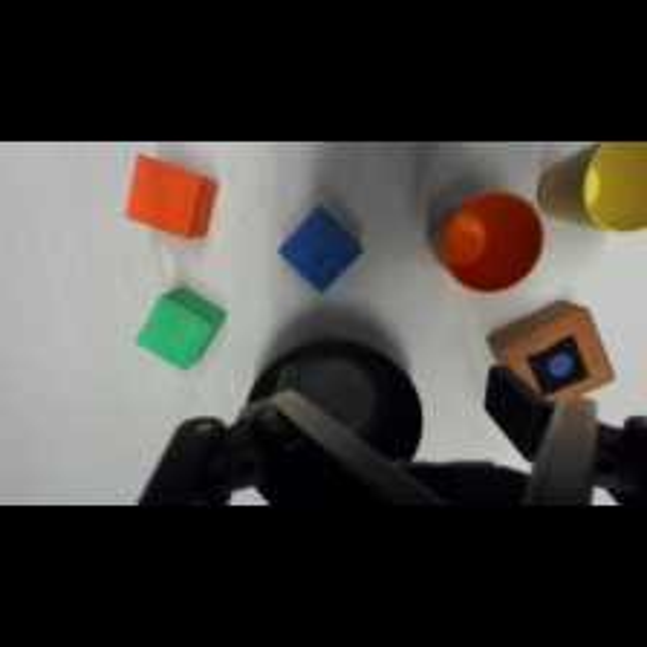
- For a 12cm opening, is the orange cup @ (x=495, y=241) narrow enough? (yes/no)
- yes
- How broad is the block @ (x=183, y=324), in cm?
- 5.6cm or so.
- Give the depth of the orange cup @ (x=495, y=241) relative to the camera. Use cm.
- 32.9cm or so.
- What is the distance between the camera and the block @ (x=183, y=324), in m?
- The camera is 0.330m from the block @ (x=183, y=324).
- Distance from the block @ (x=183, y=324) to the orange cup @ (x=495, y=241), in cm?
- Best guess: 30.5cm.
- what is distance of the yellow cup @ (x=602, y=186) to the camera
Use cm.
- That's 32.3cm.
